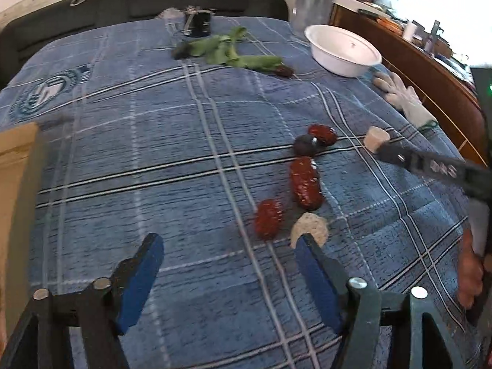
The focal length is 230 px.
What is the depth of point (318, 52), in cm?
33.2
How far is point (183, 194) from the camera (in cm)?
17.5
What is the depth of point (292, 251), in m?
0.152
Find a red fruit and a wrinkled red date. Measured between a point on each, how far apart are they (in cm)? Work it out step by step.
Red fruit: pixel (324, 134), depth ≈ 21.5 cm
Wrinkled red date: pixel (304, 172), depth ≈ 17.0 cm
Offset across the image ≈ 5.6 cm
Depth offset = 21.5 - 17.0 = 4.5 cm
Distance = √(offset across the image² + depth offset²) = √(5.6² + 4.5²) = 7.2 cm
